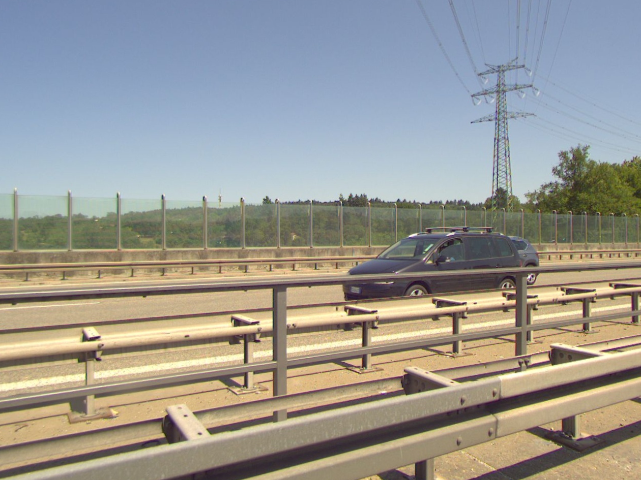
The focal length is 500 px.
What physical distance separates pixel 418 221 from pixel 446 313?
85.5 ft

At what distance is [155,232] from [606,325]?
19.6m

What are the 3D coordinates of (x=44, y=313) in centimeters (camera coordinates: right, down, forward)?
(-566, 144, 1017)

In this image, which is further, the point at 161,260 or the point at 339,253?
the point at 339,253

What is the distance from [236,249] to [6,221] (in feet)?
32.7

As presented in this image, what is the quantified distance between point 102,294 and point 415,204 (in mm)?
22028

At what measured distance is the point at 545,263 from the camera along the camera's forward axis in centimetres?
459

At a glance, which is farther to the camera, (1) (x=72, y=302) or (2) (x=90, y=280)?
(2) (x=90, y=280)

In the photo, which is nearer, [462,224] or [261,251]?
[261,251]

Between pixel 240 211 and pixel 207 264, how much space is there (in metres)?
3.10

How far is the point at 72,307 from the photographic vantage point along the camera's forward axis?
35.7 feet

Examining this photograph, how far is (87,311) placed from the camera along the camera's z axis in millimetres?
10282

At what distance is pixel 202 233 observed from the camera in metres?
24.1

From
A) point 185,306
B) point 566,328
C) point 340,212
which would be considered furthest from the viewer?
point 340,212

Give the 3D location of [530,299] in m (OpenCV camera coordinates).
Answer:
(2.73, 0.74, 6.61)

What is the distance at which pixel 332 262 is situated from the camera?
28.1 metres

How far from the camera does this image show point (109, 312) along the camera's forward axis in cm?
1016

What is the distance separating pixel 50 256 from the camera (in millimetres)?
20600

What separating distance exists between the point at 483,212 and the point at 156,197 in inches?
874

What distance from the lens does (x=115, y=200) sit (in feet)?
72.6

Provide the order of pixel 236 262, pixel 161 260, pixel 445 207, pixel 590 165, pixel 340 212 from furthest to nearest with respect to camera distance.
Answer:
pixel 590 165 → pixel 445 207 → pixel 340 212 → pixel 236 262 → pixel 161 260

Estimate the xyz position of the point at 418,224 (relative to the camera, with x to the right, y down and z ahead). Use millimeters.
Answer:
(6136, -946, 31638)

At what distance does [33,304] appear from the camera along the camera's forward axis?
37.7 ft
